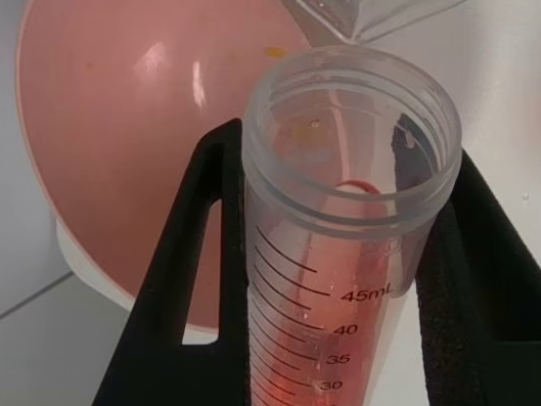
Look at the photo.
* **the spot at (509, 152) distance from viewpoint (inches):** 9.7
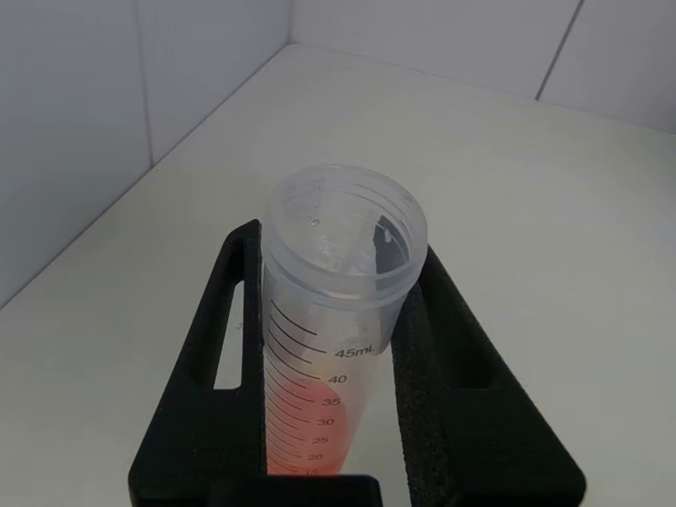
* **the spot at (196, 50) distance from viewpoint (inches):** 20.9
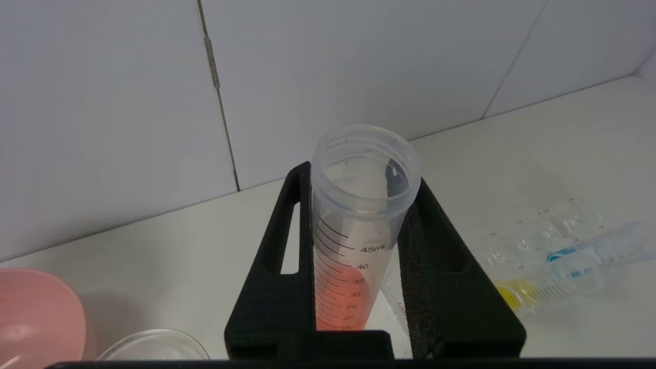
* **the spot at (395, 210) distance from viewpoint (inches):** 3.7
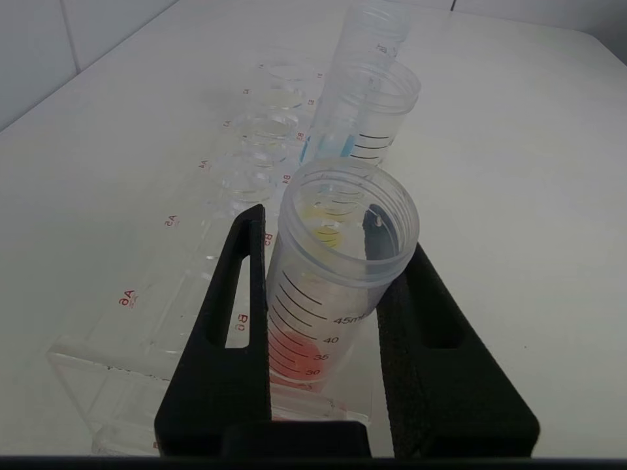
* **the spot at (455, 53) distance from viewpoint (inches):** 21.2
